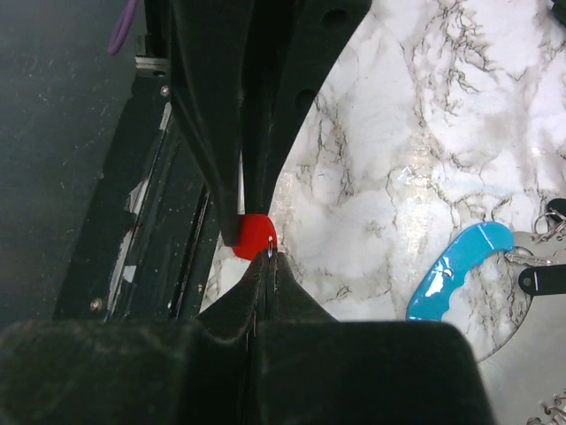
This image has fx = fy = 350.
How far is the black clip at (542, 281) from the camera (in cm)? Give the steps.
Actual size ≈ 2.2 cm
Endpoints: (541, 265), (543, 294)
Size in the image = √((543 − 541)² + (294 − 265)²) = 29 px
Distance from the camera = focal length × actual size ÷ size in the image = 350 × 2.2 ÷ 29 = 26.6 cm
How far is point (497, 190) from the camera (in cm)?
29.2
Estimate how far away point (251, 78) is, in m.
0.132
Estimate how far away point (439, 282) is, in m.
0.277
